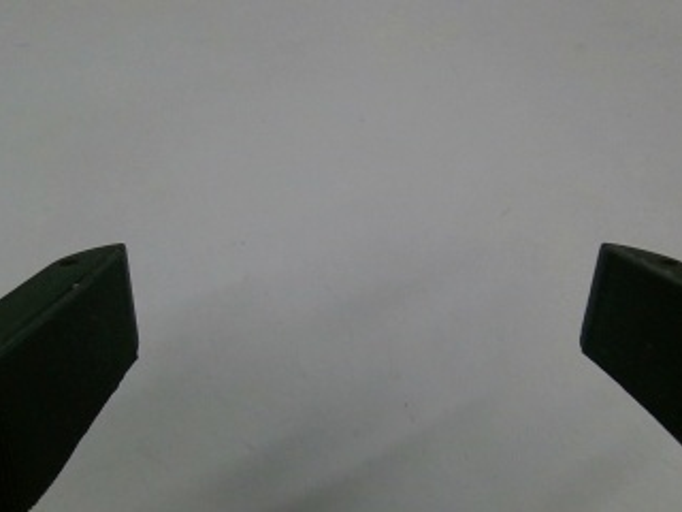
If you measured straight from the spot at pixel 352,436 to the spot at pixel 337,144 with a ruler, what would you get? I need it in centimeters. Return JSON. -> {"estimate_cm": 13.1}
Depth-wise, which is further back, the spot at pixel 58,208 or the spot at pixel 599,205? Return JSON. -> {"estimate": "spot at pixel 599,205"}
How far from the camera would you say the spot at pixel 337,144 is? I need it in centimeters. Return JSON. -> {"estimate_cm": 21.6}
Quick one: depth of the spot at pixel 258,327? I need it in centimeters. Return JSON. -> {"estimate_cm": 16.0}
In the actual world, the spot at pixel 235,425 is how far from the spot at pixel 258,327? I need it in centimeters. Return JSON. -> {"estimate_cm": 3.4}
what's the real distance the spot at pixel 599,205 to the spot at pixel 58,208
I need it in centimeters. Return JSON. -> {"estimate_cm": 23.1}
